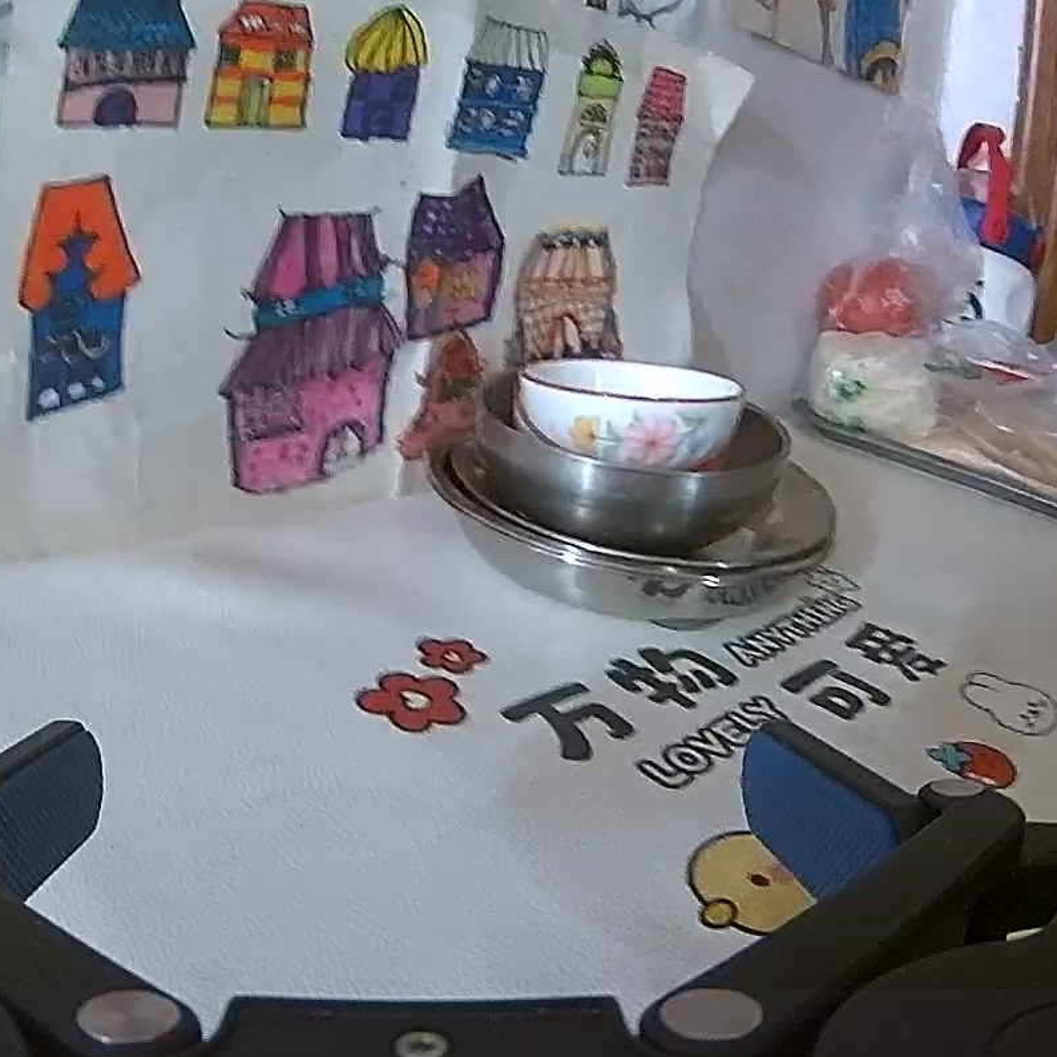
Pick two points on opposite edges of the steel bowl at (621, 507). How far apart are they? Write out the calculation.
Physical size ≈ 10.9 cm
Opposite edges: (480, 451), (774, 490)
Size in the image = √((774 - 480)² + (490 - 451)²) = 297 px
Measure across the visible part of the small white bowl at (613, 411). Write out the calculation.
Physical size ≈ 8.3 cm
Opposite edges: (516, 398), (735, 428)
Size in the image = √((735 - 516)² + (428 - 398)²) = 221 px
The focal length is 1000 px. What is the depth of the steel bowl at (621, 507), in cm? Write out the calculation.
Depth = focal length × physical size / size in the image = 1000 × 10.9 / 297 = 36.7 cm
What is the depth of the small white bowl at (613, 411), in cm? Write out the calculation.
Depth = focal length × physical size / size in the image = 1000 × 8.3 / 221 = 37.6 cm
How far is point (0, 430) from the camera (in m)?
0.314
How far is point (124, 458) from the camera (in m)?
0.349
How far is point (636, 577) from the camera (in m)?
0.323
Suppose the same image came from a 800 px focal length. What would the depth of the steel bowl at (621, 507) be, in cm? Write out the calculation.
Depth = focal length × physical size / size in the image = 800 × 10.9 / 297 = 29.4 cm
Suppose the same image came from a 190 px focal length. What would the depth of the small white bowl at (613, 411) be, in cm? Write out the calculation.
Depth = focal length × physical size / size in the image = 190 × 8.3 / 221 = 7.1 cm
